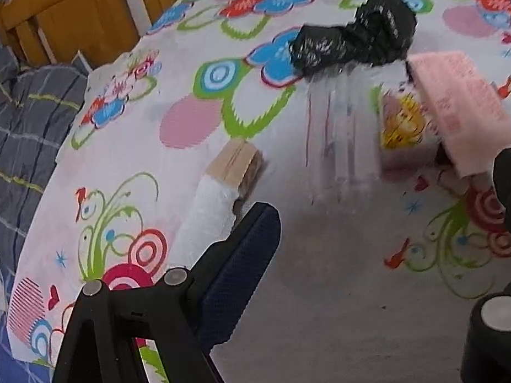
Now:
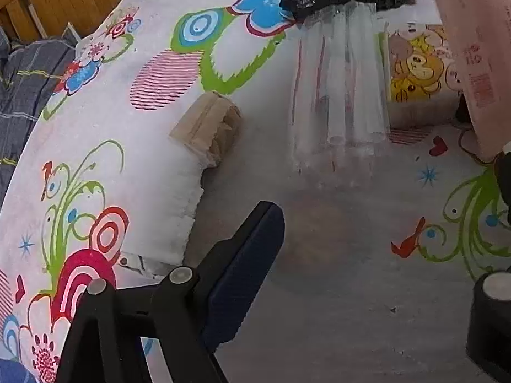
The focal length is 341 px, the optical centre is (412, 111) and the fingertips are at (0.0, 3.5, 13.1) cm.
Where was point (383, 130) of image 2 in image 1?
[377, 171]
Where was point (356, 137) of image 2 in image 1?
[357, 177]
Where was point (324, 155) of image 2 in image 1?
[332, 190]
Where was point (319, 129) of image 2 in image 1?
[328, 170]
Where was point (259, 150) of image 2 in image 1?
[278, 185]
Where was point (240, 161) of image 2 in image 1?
[262, 194]
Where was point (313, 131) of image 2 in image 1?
[324, 172]
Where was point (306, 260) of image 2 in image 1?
[316, 272]
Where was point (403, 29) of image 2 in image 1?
[394, 89]
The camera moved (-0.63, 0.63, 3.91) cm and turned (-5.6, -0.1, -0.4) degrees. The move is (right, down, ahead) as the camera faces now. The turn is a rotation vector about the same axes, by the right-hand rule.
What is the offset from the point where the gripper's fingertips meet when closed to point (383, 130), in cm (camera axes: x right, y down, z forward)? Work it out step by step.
In image 1: (377, 171)
Lens distortion: small
Corrected for the turn = (377, 171) rotated by (5.6, 0.1, 0.4) degrees = (378, 137)
Shift in y = 137 - 130 = 7 px, too small to triangulate
Estimated depth ≈ 12.4 cm
Right of the camera = (x - centre x) × depth / focal length = (383 - 412) × 12.4 / 341 = -1.1 cm
Down from the camera = (y - centre y) × depth / focal length = (130 - 111) × 12.4 / 341 = 0.7 cm
Offset = (right, down, depth) - fingertips = (-1.1, 0.7, 12.4) - (0.0, 3.5, 13.1) = (-1.1, -2.8, -0.7) cm
Is that point where the fingertips would close? no
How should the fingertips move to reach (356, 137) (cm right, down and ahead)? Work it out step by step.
In image 1: (357, 177)
Lens distortion: small
Corrected for the turn = (357, 177) rotated by (5.6, 0.1, 0.4) degrees = (358, 143)
Shift in y = 143 - 137 = 6 px, too small to triangulate
Estimated depth ≈ 12.3 cm
Right of the camera = (x - centre x) × depth / focal length = (356 - 412) × 12.3 / 341 = -2.0 cm
Down from the camera = (y - centre y) × depth / focal length = (137 - 111) × 12.3 / 341 = 0.9 cm
Offset = (right, down, depth) - fingertips = (-2.0, 0.9, 12.3) - (0.0, 3.5, 13.1) = (-2.0, -2.6, -0.8) cm
Is that point where the fingertips would close? no
